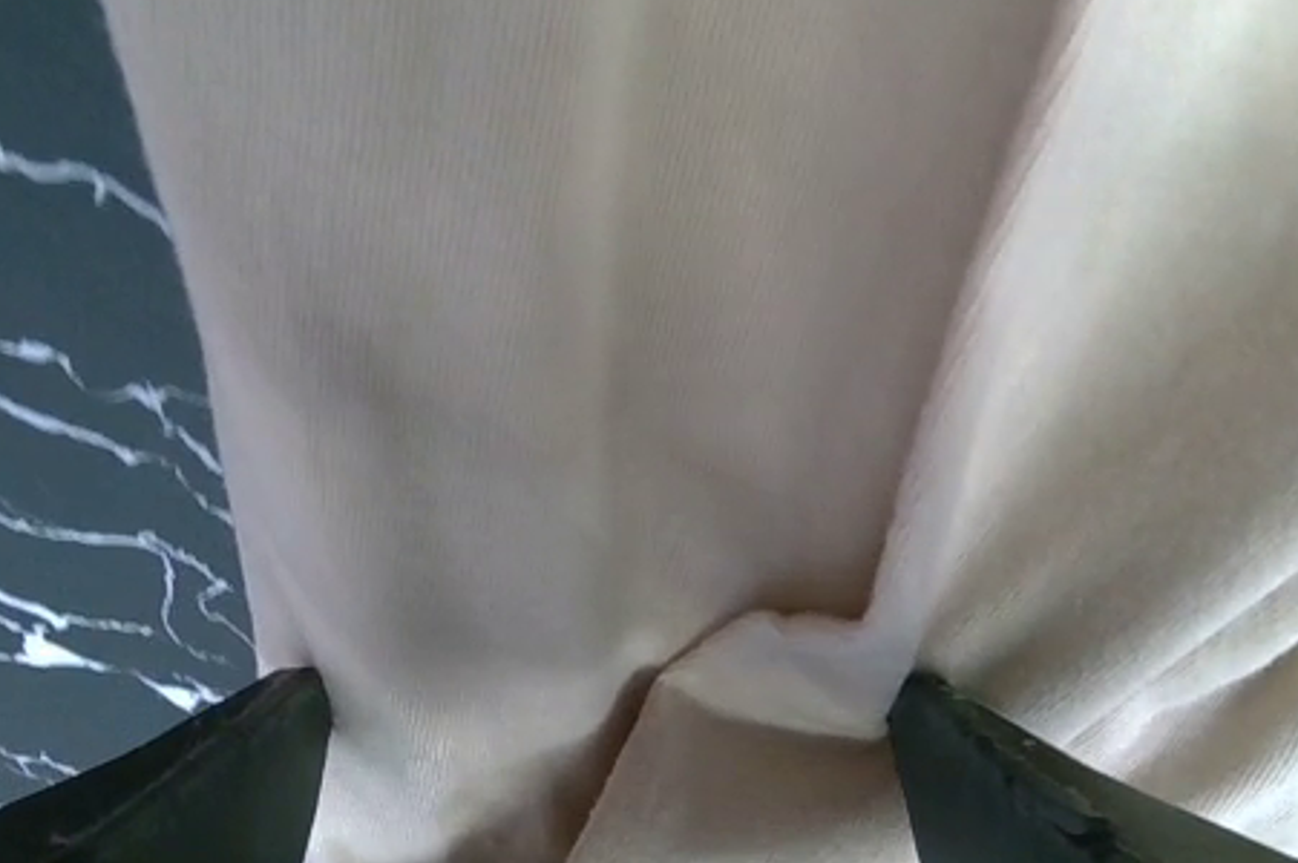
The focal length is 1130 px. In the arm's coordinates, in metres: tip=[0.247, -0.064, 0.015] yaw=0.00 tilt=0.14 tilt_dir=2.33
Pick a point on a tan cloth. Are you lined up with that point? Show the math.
Tan cloth: pixel (758, 286)
Going straight down, the gripper lands at: (611, 708)
Offset right in the image ≈ 0.014 m
Offset up in the image ≈ 0.061 m
Image right, in the arm's axes = (cos(yaw), sin(yaw)) = (cos(0.00), sin(0.00)) = (1.000, 0.000)
Image up, in the arm's axes = (-sin(yaw), cos(yaw)) = (0.000, 1.000)
Move = offset right × image right + offset up × image up = 0.014 × (1.000, 0.000) + 0.061 × (0.000, 1.000) = (0.014, 0.061) m
Target = tip + move = (0.247, -0.064) + (0.014, 0.061) = (0.261, -0.003) m
Distance to move = √(0.014² + 0.061²) = 0.063 m
Lined up (within 0.02 m)? 0.063 ≥ 0.02, so no
